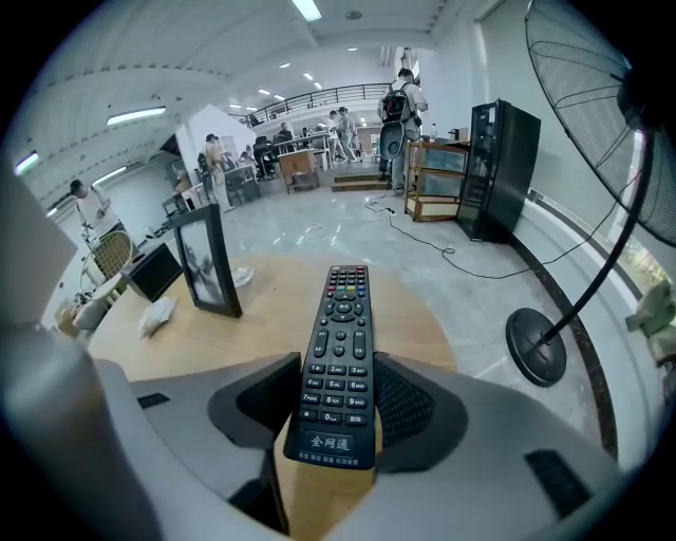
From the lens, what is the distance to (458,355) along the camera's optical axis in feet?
1.623

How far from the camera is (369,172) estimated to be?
2.650 metres

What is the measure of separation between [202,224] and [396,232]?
4.241 ft

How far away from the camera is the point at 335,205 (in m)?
1.936

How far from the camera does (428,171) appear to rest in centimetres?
110.8

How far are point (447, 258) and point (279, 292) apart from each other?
1.091 meters

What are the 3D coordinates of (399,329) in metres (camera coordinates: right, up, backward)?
(0.069, -0.060, -0.165)

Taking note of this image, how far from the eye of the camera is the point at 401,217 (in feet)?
4.809

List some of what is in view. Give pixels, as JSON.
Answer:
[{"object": "remote", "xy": [339, 349]}]

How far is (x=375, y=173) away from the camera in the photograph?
8.351 ft

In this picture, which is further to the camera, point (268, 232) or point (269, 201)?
point (269, 201)

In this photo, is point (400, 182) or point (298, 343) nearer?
point (298, 343)

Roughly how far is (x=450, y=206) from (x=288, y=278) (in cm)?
164.8

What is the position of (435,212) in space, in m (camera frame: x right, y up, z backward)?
(0.914, 0.581, -1.292)

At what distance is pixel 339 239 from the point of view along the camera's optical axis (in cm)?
125.7

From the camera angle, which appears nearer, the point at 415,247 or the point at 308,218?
the point at 415,247

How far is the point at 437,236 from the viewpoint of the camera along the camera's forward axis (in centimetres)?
114.6

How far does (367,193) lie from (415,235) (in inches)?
53.95
